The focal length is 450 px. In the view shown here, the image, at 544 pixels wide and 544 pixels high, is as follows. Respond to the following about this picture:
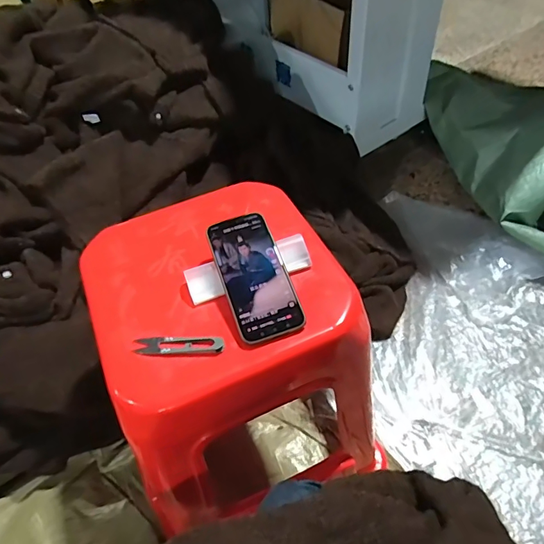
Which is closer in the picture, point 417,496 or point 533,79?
point 417,496

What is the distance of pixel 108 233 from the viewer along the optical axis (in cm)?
63.2

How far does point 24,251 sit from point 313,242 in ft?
1.885

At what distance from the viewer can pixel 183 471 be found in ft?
1.805

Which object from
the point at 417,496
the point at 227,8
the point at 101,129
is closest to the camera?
the point at 417,496

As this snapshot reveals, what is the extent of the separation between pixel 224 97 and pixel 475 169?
0.714 metres

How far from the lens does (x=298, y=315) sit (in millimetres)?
502

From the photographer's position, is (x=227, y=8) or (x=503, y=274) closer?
(x=503, y=274)

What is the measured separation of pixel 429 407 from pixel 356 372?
0.461 metres

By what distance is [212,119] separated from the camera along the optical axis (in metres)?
1.062

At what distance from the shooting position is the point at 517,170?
1.118 metres

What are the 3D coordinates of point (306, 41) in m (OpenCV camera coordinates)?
(0.112, -0.755, 1.465)

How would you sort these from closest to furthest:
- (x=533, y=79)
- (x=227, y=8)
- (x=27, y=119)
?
(x=27, y=119) < (x=227, y=8) < (x=533, y=79)

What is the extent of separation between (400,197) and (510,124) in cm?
34.4

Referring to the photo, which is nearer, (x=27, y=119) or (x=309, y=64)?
(x=27, y=119)

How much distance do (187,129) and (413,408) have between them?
796 millimetres

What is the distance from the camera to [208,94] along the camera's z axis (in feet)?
3.488

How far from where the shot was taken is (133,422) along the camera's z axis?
485 mm

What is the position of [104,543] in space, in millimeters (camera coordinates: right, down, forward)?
(-306, 494, 816)

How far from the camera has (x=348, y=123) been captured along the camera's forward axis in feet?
4.230

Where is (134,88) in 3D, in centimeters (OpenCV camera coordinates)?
(-29.0, -38.6, 94.3)

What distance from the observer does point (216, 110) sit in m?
1.067

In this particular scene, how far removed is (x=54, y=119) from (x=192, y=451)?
78.1 centimetres
